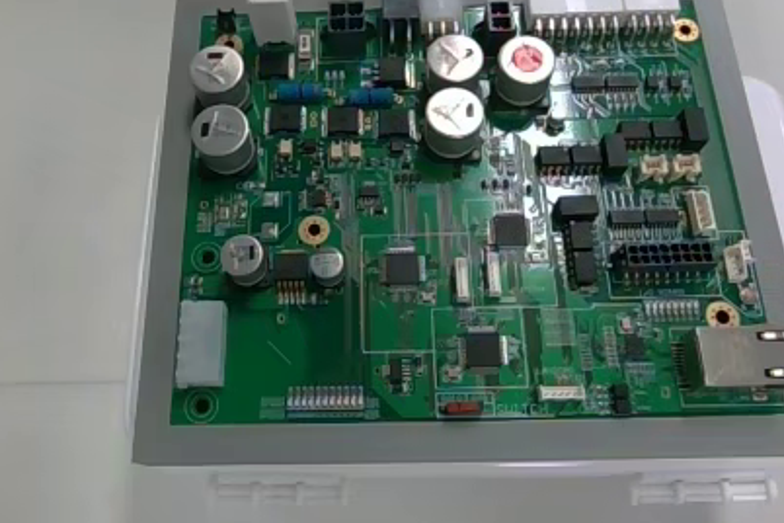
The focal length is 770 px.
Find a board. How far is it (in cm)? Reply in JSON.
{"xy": [467, 321], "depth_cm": 22.3}
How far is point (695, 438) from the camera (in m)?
0.209
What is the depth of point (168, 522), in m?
0.352
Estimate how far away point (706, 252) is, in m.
0.218
